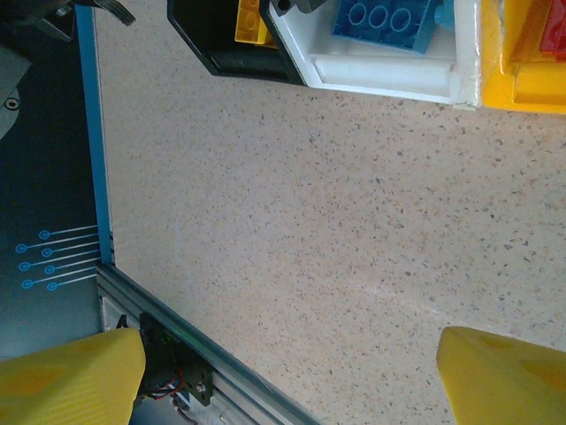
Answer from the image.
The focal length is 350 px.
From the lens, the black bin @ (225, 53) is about 11.6 inches away.
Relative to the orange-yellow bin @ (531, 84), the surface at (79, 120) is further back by 19.9 inches.
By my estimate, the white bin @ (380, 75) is 8.3 inches from the camera.
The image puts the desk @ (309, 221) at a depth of 12.6 inches.
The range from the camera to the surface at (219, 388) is 18.9 inches.
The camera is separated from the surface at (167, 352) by 20.4 inches.
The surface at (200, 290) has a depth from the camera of 18.5 inches.
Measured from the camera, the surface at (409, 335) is 10.7 inches away.
